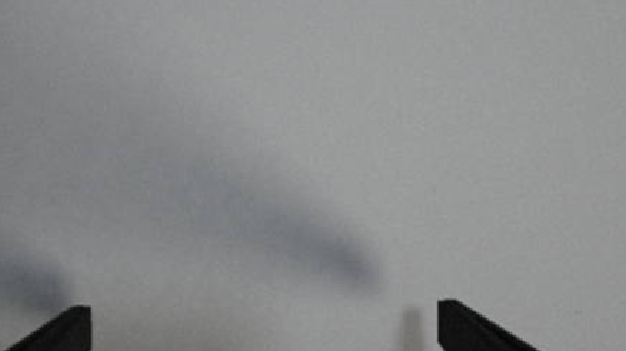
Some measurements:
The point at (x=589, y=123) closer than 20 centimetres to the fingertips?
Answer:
Yes.
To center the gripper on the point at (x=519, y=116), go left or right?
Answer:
Right.
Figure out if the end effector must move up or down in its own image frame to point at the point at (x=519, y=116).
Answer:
Up.
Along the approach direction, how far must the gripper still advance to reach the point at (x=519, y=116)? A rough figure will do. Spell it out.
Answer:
Three centimetres.
